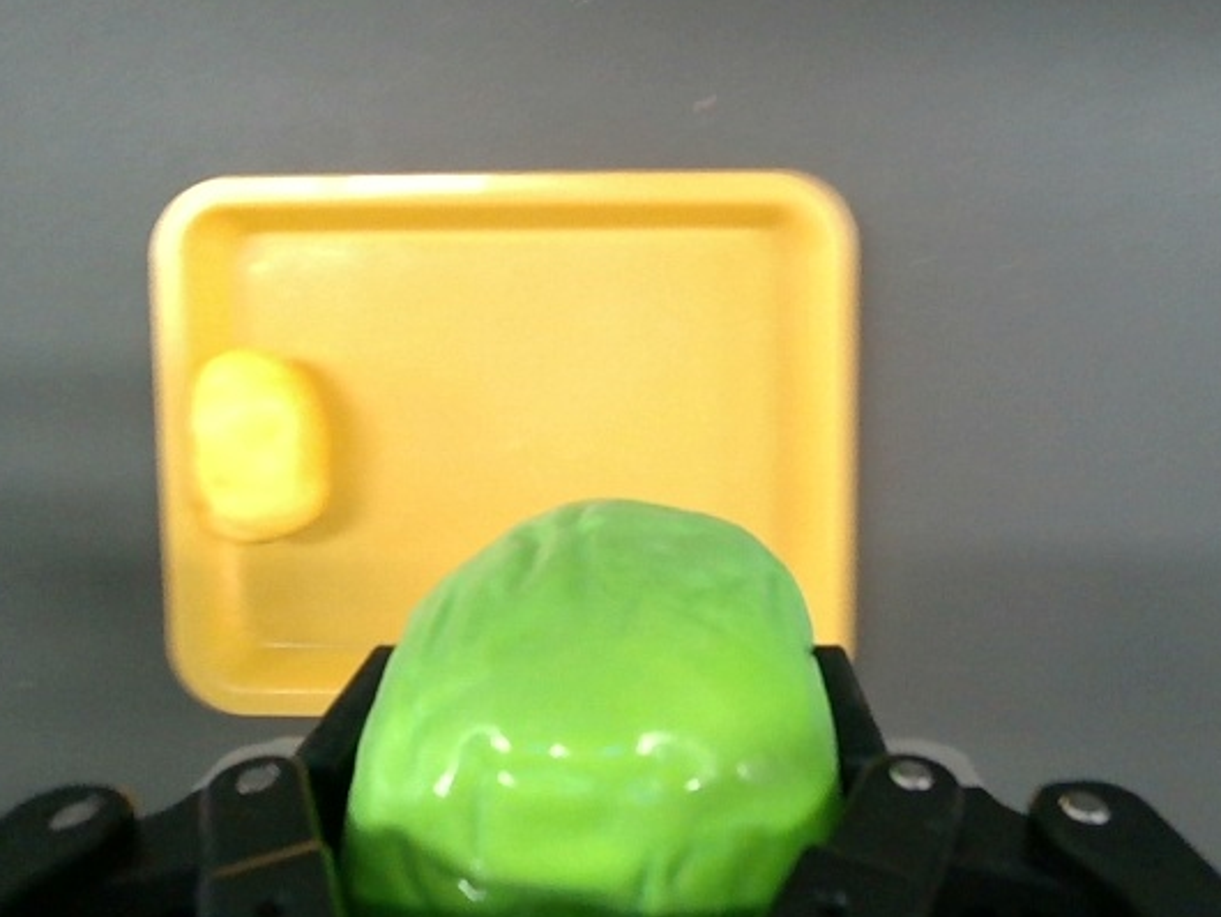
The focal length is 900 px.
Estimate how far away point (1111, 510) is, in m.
0.454
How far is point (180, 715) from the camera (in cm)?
46.7
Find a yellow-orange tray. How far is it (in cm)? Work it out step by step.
Position in the image: (521, 344)
Edge pixels: (159, 446), (852, 438)
Size in the image = sqrt((852 - 159)^2 + (446 - 438)^2) = 693 px
True size ≈ 33.7 cm
Depth = focal length * true size / size in the image = 900 * 33.7 / 693 = 43.8 cm
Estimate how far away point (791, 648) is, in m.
0.131
